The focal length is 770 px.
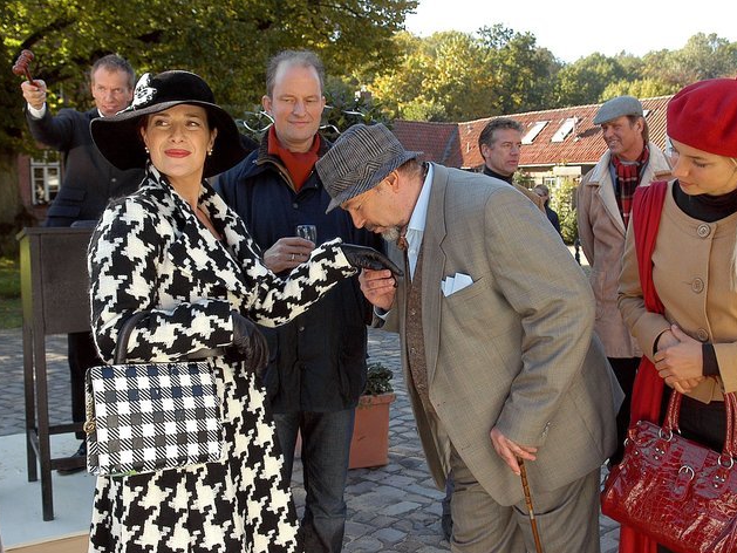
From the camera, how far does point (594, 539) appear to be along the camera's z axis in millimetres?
2507

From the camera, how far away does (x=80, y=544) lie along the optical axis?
11.7 feet

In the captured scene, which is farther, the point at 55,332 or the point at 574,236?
the point at 574,236

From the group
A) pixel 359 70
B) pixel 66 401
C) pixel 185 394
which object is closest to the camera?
pixel 185 394

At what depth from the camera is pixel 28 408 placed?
4356 mm

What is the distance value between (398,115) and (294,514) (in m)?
47.2

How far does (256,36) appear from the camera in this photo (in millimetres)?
15583

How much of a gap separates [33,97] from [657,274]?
347cm

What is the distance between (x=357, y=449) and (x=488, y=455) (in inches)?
121

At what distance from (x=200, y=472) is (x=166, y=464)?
207 millimetres

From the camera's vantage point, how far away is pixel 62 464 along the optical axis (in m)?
3.68

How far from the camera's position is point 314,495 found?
129 inches

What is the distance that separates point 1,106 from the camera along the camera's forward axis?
1626 cm

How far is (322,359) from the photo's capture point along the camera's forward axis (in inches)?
123

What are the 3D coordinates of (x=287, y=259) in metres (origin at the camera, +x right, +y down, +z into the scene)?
(-0.31, -0.06, 2.91)

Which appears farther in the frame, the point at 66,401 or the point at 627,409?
the point at 66,401

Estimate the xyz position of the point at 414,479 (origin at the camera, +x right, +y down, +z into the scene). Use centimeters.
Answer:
(31, 137, 516)

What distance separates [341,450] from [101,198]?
86.8 inches

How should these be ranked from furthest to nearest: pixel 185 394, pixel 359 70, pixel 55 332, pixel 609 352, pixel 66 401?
pixel 359 70 > pixel 66 401 > pixel 609 352 > pixel 55 332 > pixel 185 394

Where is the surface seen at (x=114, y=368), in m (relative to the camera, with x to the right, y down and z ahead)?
(-0.69, 0.25, 2.09)

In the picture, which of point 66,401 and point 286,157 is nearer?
point 286,157

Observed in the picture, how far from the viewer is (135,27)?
15.2m

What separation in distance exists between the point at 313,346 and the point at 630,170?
97.6 inches
